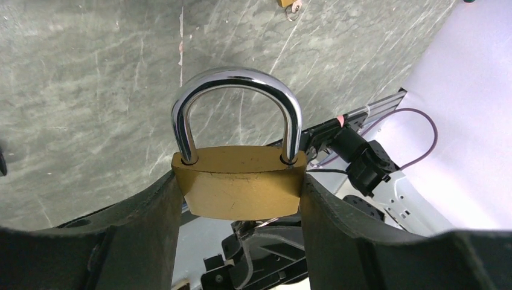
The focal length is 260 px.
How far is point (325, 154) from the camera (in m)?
0.610
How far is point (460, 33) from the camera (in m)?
0.582
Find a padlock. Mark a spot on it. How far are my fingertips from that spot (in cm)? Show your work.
Where the fingertips would meet: pixel (244, 177), depth ≈ 14.9 cm
Padlock: pixel (240, 180), depth ≈ 11.9 cm
Forward = object depth - fingertip depth = 11.9 - 14.9 = -3.0 cm
Right of the fingertips ≈ -0.1 cm
Down from the fingertips ≈ -0.2 cm
Straight-line distance = sqrt(forward^2 + right^2 + down^2) = sqrt((-3.0)^2 + (-0.1)^2 + (-0.2)^2) = 3.0 cm
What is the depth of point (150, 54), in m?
0.211
